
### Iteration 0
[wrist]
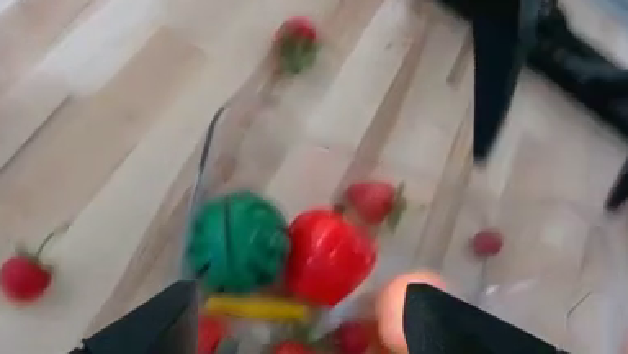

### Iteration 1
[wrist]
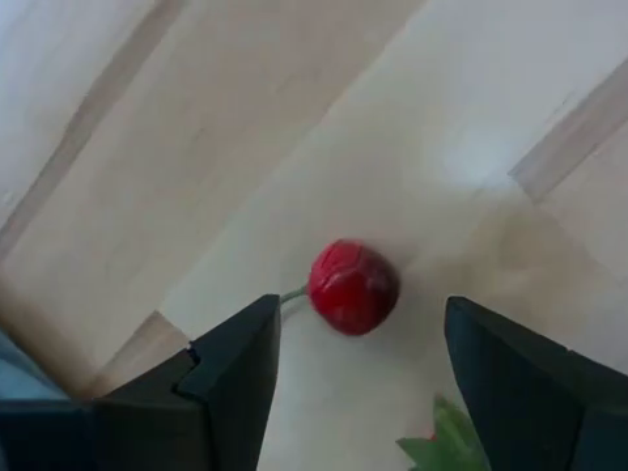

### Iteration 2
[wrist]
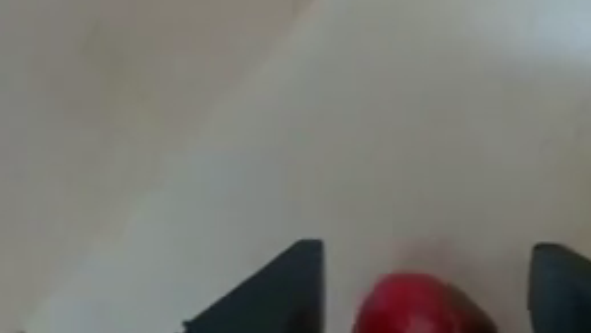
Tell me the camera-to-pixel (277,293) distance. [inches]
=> 3 inches
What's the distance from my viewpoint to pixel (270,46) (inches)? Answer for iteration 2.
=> 4 inches
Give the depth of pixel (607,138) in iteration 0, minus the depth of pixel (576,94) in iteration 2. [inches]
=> 18 inches
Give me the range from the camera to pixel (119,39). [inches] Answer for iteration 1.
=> 4 inches
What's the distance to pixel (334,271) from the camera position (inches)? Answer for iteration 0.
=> 12 inches
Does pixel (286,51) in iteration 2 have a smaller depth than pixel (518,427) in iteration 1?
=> nope
